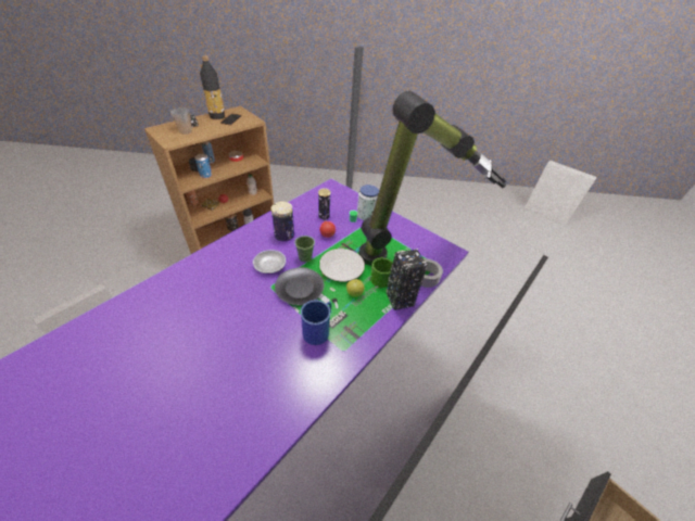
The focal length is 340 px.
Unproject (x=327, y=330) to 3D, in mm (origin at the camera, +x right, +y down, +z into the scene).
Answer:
(-61, 212, 1025)

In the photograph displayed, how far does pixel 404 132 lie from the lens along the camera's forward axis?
97.7 centimetres

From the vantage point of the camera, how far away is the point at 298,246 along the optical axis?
4.062 ft

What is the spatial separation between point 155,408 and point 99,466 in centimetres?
15.4

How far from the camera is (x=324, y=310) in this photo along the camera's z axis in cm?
104.8

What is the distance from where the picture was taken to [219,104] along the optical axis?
1.906 m

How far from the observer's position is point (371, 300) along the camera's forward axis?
3.893 feet

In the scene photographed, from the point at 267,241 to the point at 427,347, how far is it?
1.300 metres

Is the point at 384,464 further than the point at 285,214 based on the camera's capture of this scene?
Yes

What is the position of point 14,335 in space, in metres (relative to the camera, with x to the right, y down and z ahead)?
(-1.999, 0.453, 2.038)

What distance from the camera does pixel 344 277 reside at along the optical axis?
124.5 cm

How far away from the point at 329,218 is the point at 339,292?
0.423 meters

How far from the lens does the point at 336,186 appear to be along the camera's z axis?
1.685 m

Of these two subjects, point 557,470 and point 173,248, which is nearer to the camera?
point 557,470

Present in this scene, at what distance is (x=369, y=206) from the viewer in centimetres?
144.2

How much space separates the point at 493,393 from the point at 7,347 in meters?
2.844

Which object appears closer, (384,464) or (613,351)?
(384,464)
